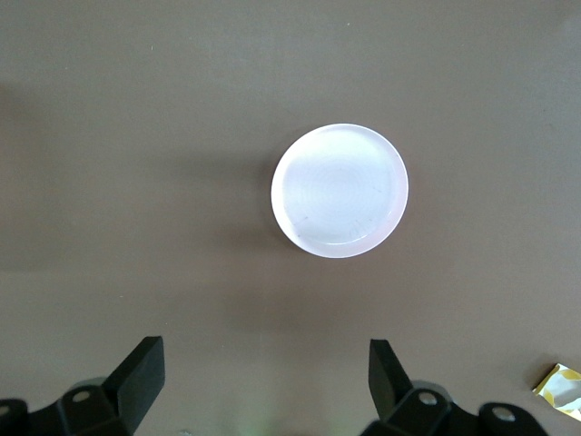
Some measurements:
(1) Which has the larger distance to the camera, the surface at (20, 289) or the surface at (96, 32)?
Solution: The surface at (20, 289)
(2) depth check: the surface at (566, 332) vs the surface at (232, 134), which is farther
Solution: The surface at (566, 332)
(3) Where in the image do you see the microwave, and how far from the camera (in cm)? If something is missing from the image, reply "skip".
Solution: skip
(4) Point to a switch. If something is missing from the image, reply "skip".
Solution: skip
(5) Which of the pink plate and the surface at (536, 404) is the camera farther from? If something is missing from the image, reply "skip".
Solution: The surface at (536, 404)
